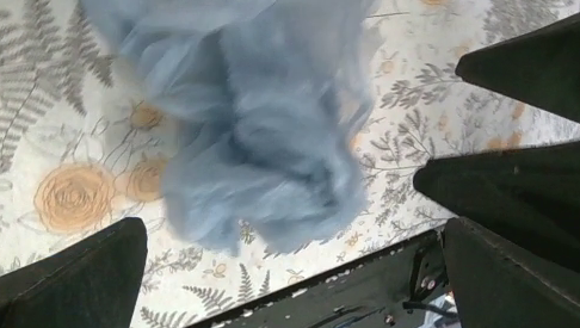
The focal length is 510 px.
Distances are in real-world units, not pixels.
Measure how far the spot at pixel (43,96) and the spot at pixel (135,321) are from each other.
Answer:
15 cm
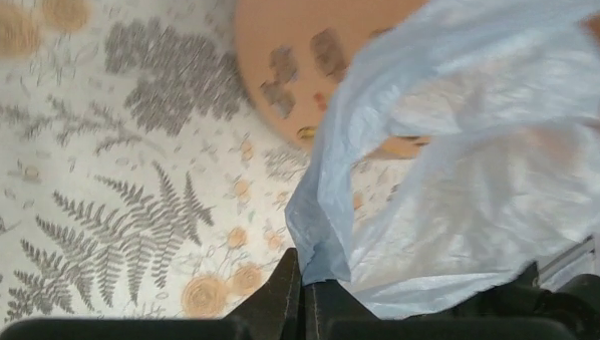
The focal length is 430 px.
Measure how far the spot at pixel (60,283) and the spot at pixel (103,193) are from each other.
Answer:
7 cm
